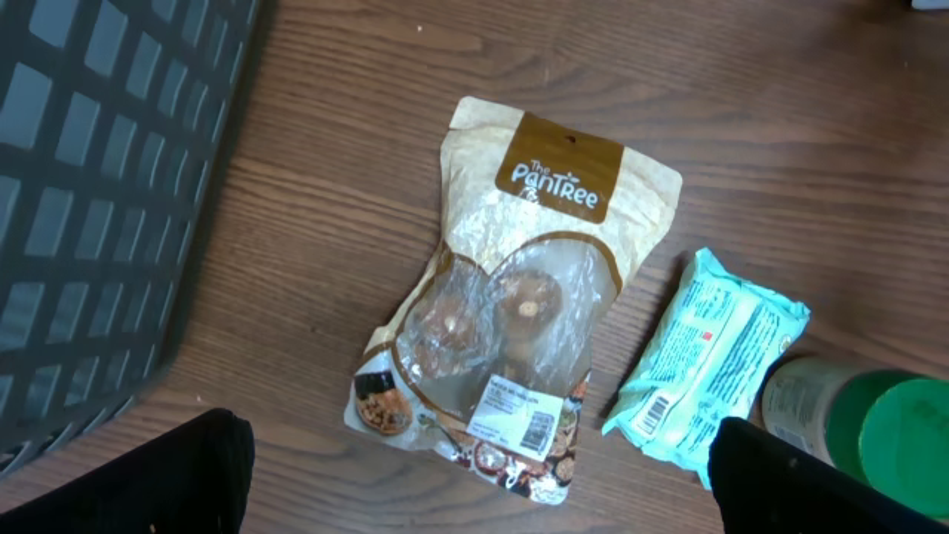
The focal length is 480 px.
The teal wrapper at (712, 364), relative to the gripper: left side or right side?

Right

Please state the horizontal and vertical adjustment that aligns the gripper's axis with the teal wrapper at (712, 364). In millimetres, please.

Right 141mm, down 105mm

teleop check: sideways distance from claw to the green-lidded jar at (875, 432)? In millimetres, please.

Right 188mm

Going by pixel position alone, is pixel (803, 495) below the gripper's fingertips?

Yes

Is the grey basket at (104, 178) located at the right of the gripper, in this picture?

No

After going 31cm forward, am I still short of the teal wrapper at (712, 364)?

No

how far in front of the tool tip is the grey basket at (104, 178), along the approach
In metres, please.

About 0.121m

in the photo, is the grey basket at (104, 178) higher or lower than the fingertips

Higher

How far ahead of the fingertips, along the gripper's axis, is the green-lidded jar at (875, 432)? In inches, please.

About 3.8in

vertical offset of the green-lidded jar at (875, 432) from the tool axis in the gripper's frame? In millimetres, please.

Down 96mm

